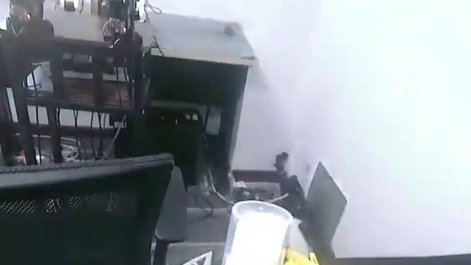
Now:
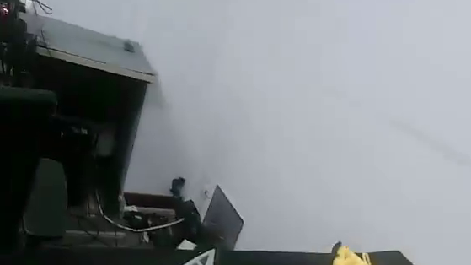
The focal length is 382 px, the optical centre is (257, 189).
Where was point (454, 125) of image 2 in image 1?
out of view
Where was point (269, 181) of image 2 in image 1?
[372, 161]
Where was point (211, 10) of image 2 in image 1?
out of view
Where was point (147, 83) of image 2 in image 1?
[248, 67]
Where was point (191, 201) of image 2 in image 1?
[295, 176]
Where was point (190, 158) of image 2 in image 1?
[291, 133]
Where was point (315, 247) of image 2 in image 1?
[423, 235]
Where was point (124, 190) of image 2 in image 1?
[232, 167]
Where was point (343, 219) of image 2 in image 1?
[454, 209]
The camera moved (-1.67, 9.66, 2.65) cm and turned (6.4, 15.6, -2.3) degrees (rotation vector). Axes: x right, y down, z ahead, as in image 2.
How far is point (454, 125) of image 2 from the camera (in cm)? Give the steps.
Match in image 1: out of view, so can't triangulate
Depth by eye: about 78.1 cm
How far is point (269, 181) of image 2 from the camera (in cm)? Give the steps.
Match in image 1: (372, 161)
Lens distortion: small
With the camera's turn undone = (372, 161) rotated by (-6.4, -15.6, 2.3) degrees = (265, 207)
Shift in y = 207 - 181 = 26 px
Pixels from centre = 207 - 189 = 18 px
Depth = (focal length * move down - pixels from centre * move ahead) / shift = (382 * 9.66 - 18 * 2.65) / 26 = (3690.12 - 47.7) / 26 = 3642.42 / 26 = 140.1 cm
